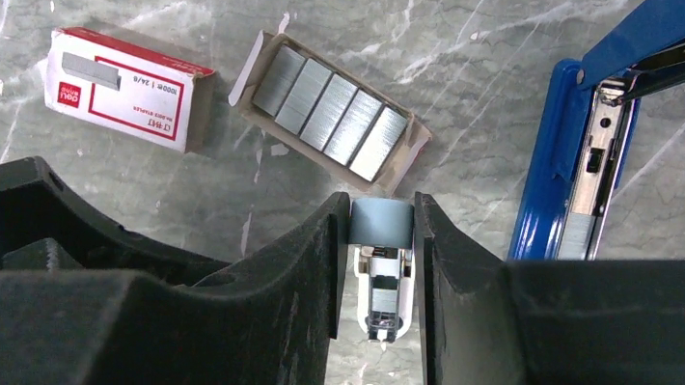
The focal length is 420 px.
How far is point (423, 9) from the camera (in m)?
0.183
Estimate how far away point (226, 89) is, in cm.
19.9
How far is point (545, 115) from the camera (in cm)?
18.6
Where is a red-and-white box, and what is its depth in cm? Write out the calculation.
Pixel: (122, 86)
Edges: (114, 129), (140, 47)
Span in pixels = sqrt((140 - 114)**2 + (129 - 47)**2) = 86 px
Physical span ~ 3.9 cm
Distance = focal length * physical span / span in pixels = 420 * 3.9 / 86 = 19.0 cm
